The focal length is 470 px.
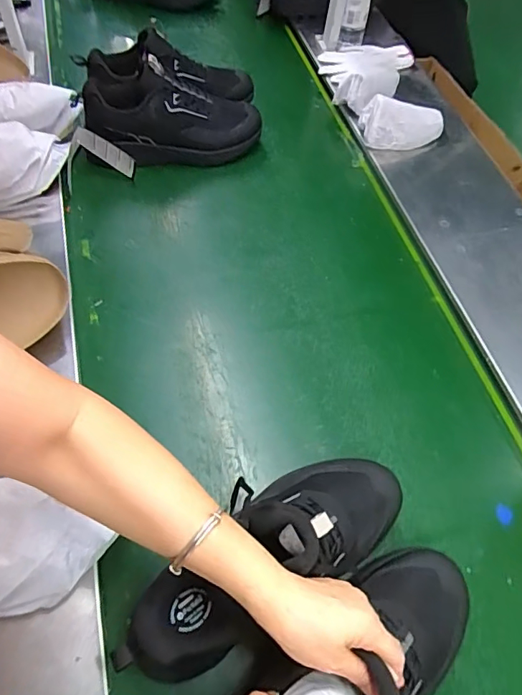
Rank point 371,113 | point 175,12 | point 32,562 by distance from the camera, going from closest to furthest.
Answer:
1. point 32,562
2. point 371,113
3. point 175,12

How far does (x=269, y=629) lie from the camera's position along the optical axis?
1.183 feet

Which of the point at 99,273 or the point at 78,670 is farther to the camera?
the point at 99,273

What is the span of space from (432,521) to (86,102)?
82.5 cm

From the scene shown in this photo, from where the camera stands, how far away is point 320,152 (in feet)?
3.137

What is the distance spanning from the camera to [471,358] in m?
0.703

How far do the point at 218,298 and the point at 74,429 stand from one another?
0.429 m

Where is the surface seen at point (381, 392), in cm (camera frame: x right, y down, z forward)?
(17.2, 6.4, 67.5)

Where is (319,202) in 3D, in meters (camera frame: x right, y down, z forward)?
(0.107, -0.267, 0.864)

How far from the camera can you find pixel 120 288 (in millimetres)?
725

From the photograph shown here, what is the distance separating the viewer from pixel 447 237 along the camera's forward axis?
81.2 centimetres

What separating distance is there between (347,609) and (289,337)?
40.5 centimetres

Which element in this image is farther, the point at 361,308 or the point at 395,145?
the point at 395,145

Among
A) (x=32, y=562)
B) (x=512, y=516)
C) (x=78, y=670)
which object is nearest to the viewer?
(x=32, y=562)

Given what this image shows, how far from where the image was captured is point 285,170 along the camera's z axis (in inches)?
35.83

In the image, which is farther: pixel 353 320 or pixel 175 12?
pixel 175 12

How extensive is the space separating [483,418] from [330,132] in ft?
2.157

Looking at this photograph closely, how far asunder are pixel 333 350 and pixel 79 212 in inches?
18.98

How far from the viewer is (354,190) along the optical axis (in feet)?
2.900

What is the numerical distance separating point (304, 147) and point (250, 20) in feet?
1.749

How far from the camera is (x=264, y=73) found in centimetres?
108.7

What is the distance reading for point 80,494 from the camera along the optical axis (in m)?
0.349

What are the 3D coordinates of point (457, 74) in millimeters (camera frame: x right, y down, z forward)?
(569, -790, 1357)
